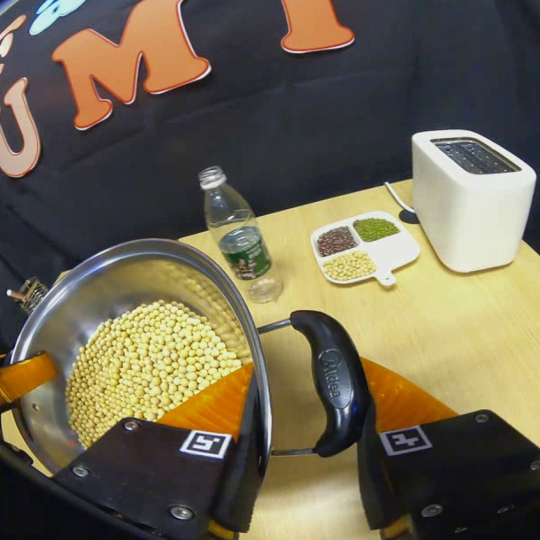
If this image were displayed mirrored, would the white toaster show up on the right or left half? Left.
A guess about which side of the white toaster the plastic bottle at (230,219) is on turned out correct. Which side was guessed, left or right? Left.
